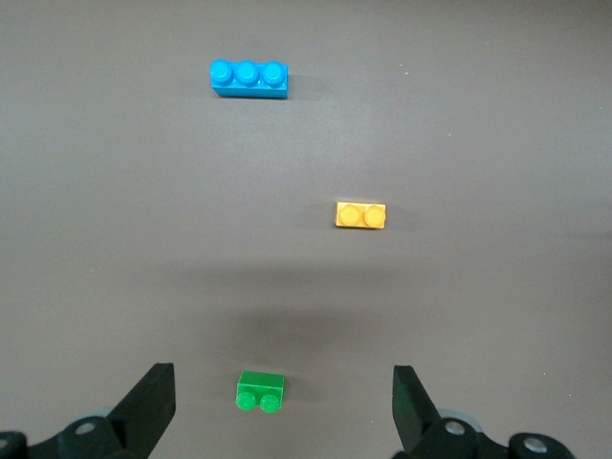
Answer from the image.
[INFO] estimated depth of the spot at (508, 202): 519 millimeters
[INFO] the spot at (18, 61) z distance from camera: 482 millimeters
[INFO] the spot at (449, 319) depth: 537 millimeters
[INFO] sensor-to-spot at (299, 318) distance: 532 millimeters
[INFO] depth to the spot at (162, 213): 510 millimeters
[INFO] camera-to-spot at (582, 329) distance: 545 millimeters
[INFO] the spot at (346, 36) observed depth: 489 millimeters
